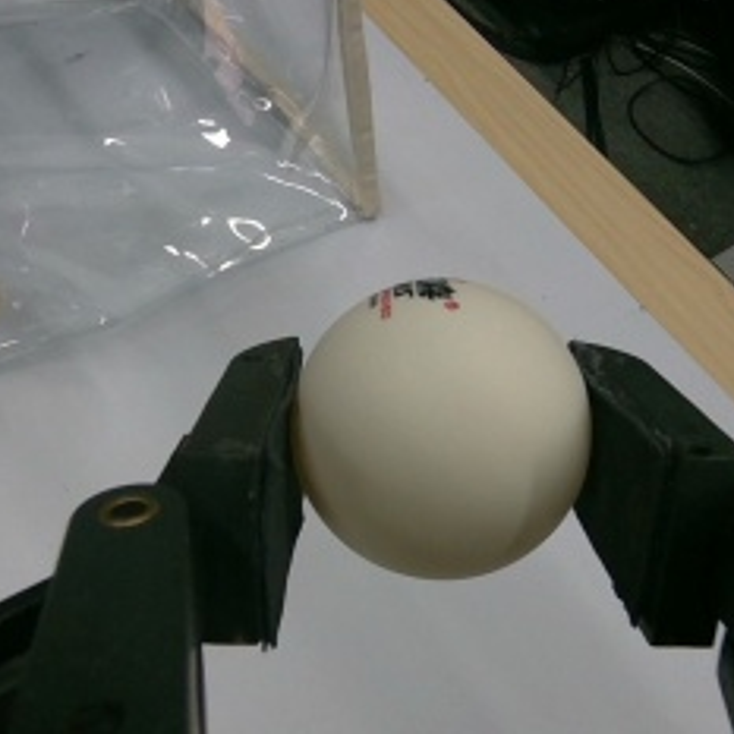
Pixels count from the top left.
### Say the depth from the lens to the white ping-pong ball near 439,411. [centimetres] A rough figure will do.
8 cm

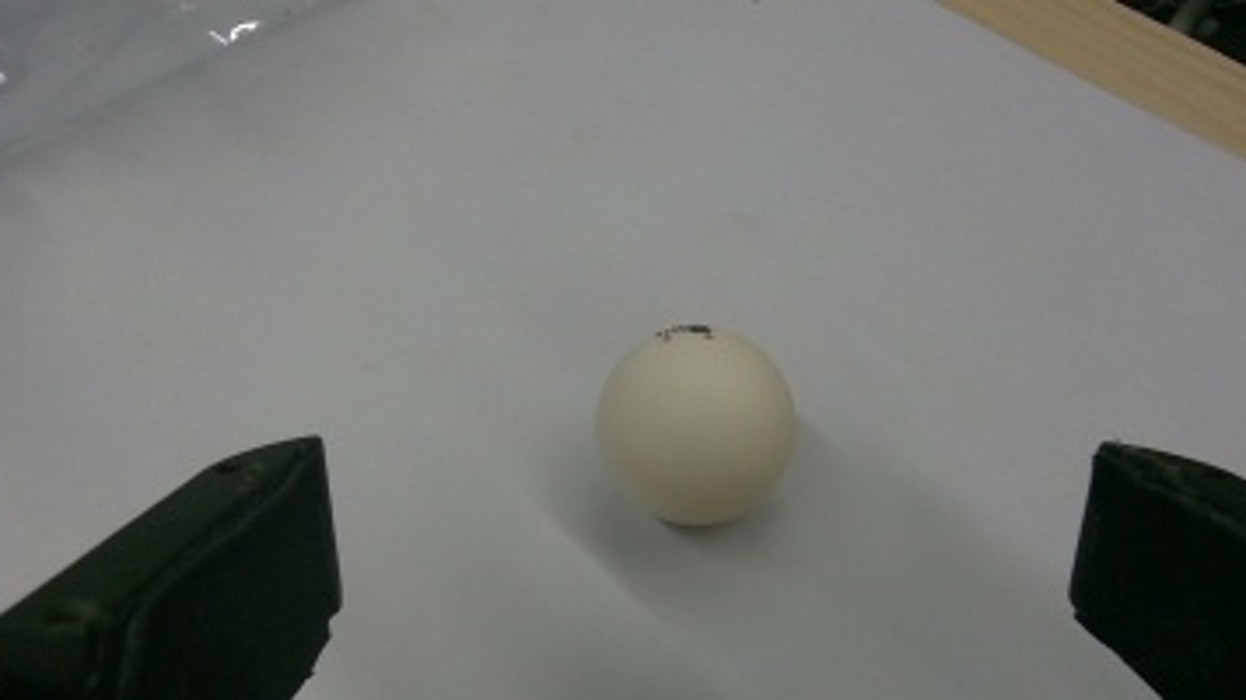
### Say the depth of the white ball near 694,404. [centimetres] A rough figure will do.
14 cm

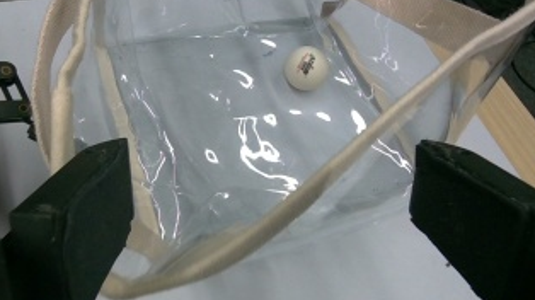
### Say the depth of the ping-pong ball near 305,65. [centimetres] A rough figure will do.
36 cm

